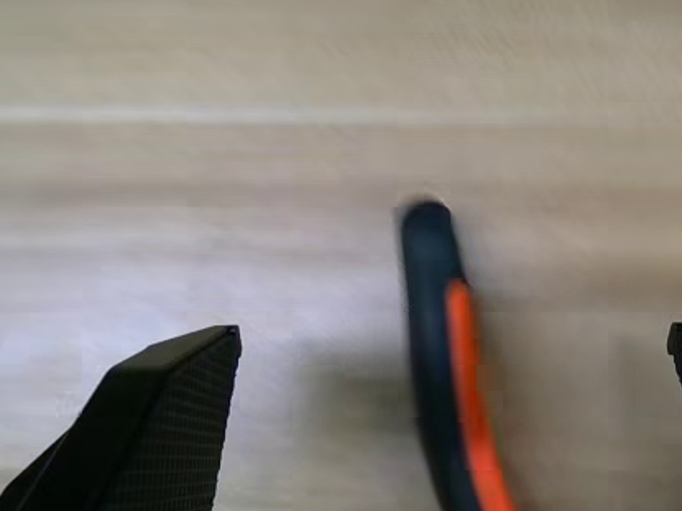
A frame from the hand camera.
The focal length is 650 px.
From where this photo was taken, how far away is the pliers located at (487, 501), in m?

roughly 0.118 metres

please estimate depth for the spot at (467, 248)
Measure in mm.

roughly 144 millimetres

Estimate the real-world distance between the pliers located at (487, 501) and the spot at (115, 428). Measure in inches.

roughly 3.1 inches

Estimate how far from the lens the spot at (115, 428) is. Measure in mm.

roughly 67 millimetres

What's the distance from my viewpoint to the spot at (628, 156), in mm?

roughly 144 millimetres

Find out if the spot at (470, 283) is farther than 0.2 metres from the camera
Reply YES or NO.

NO

